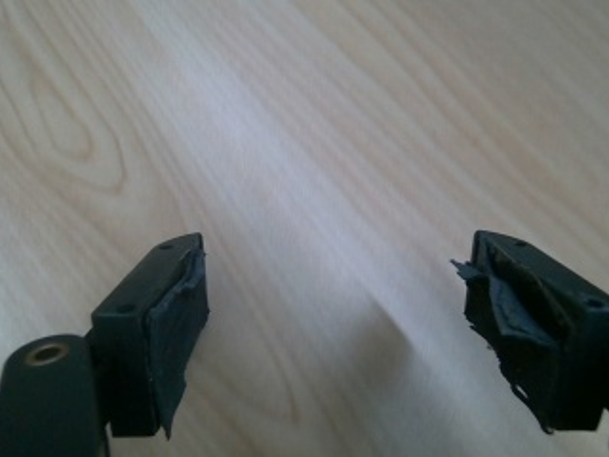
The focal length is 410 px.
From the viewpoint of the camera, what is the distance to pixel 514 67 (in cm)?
18.5

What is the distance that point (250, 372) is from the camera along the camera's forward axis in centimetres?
10.6

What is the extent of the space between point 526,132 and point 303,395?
13.8 centimetres

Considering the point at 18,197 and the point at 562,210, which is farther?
the point at 562,210

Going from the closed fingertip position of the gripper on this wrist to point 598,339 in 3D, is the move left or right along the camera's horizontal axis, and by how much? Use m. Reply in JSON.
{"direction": "right", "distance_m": 0.038}

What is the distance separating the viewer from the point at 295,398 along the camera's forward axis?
0.11 meters

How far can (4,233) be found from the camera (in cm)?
10.4

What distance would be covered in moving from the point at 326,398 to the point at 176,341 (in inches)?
2.00

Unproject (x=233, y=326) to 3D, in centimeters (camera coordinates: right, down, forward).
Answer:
(-1.9, 2.6, 10.9)

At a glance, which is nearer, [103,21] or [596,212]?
[103,21]

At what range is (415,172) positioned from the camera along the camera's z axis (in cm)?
14.5

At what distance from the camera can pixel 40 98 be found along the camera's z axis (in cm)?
12.2

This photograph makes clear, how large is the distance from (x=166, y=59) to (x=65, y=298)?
0.08 metres

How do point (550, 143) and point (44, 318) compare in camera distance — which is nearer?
point (44, 318)

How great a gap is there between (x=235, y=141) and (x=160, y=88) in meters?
0.03

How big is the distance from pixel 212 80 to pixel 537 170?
0.419 feet

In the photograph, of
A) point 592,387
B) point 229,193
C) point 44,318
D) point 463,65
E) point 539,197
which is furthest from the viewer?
point 463,65

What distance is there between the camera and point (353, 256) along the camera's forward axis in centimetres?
12.6

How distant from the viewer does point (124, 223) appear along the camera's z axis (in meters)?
0.11

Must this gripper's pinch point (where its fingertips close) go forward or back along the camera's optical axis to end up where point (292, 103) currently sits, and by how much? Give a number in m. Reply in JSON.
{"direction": "forward", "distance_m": 0.032}

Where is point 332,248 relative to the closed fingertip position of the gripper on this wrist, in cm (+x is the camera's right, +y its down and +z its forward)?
(0.0, -0.3, 1.3)

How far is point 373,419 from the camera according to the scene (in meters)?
0.11

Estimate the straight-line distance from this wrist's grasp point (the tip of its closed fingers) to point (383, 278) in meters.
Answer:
0.02

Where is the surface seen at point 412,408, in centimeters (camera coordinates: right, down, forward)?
(2.9, 4.9, 11.2)

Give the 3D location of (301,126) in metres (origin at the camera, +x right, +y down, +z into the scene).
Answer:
(-0.001, -0.035, 0.141)

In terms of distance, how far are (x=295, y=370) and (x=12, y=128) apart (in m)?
0.10

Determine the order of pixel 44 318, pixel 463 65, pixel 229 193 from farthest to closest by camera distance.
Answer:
pixel 463 65, pixel 229 193, pixel 44 318
